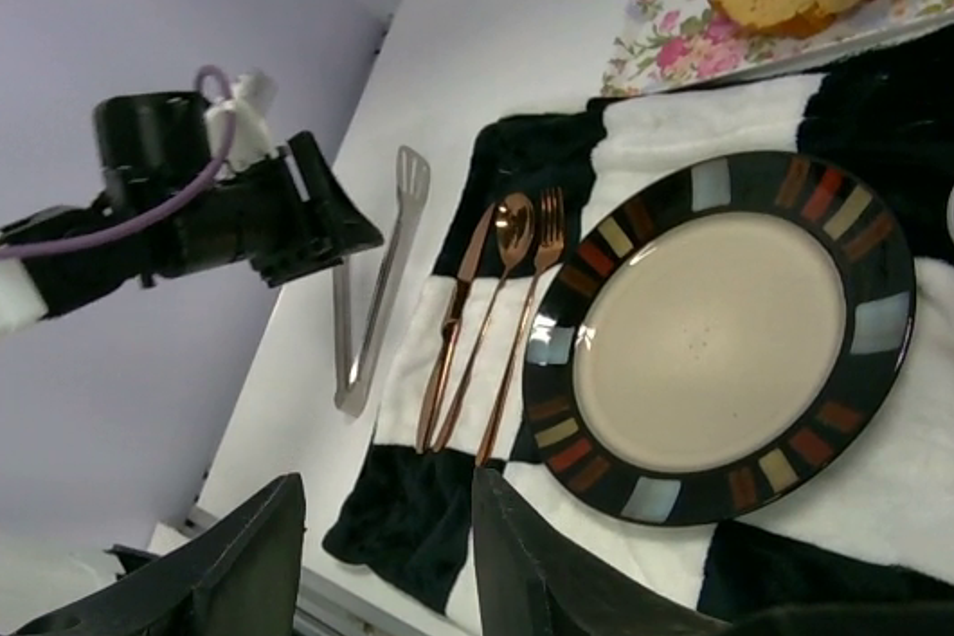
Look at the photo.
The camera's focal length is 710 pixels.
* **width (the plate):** 8.5 inches
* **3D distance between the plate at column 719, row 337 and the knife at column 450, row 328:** 8.8 inches
